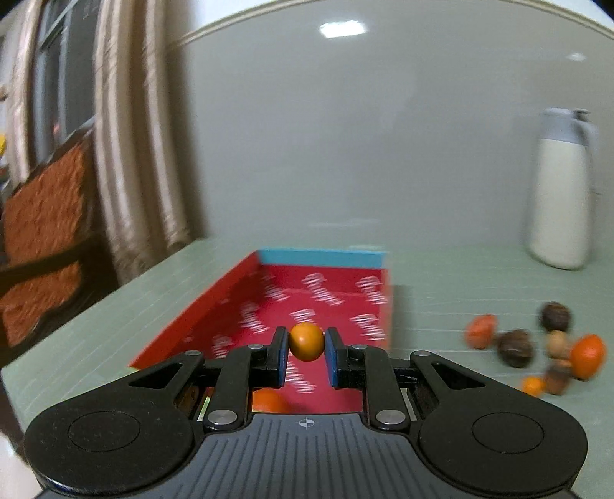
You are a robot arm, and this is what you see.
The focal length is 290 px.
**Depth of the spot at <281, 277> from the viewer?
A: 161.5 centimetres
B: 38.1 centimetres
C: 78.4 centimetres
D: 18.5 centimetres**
B: 38.1 centimetres

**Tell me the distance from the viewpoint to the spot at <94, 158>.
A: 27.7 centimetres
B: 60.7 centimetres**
B: 60.7 centimetres

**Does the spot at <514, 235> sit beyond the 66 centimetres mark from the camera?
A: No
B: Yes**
A: No

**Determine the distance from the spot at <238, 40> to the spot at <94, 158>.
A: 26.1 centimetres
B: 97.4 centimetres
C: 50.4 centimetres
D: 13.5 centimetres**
C: 50.4 centimetres

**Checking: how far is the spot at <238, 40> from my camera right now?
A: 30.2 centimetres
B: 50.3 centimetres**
B: 50.3 centimetres

